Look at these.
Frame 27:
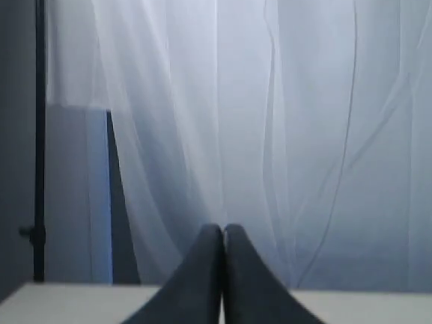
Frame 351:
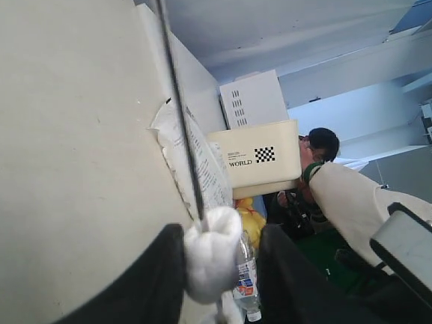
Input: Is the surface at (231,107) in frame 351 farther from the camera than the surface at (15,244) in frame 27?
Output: yep
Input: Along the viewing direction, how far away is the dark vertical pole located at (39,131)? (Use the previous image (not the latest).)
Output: 31.3 in
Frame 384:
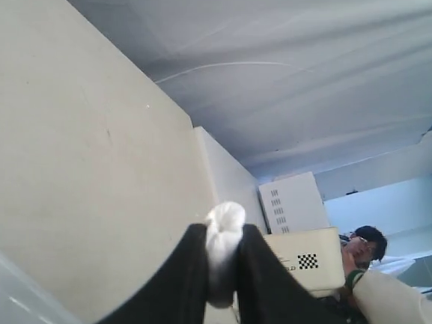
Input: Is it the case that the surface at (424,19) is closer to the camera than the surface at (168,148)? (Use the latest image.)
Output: nope
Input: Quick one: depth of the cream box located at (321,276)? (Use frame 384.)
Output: 35.8 in
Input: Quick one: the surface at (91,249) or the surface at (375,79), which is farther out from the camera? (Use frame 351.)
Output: the surface at (375,79)
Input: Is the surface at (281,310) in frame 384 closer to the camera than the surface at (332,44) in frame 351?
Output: yep
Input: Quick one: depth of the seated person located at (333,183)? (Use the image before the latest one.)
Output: 35.9 in
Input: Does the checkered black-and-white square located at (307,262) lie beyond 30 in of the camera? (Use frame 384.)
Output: yep
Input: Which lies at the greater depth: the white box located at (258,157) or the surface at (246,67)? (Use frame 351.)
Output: the surface at (246,67)
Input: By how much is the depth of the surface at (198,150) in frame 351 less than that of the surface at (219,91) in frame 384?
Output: 14.1 in
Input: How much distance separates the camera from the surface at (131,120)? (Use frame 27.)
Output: 33.0 in
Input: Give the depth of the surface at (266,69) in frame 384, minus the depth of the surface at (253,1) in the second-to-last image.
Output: -7.7 in
